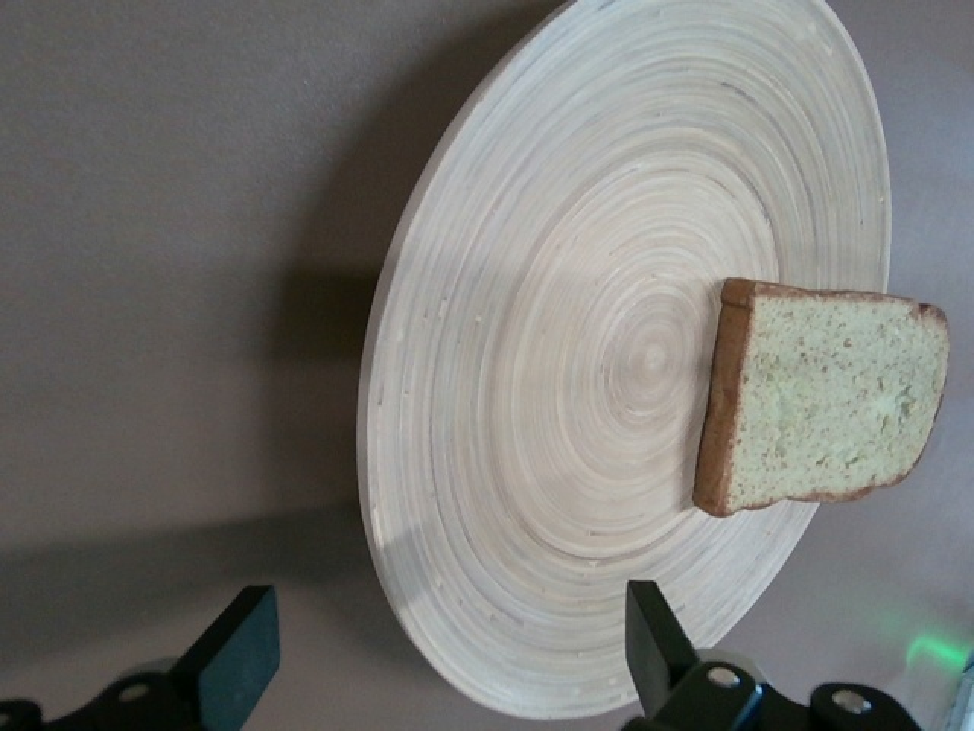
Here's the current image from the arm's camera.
For someone standing behind the camera and looking the same way, is the bread at (827, 379) to their right or left? right
Is the plate at (661, 148)'s pixel x-coordinate less than half the image width? no
When the gripper slides sideways to push the bread at (827, 379), which side of the gripper trails, left or right, from the camera's view? left
Which half of the photo could be discarded by mistake without losing the part of the plate at (661, 148), right or left? left
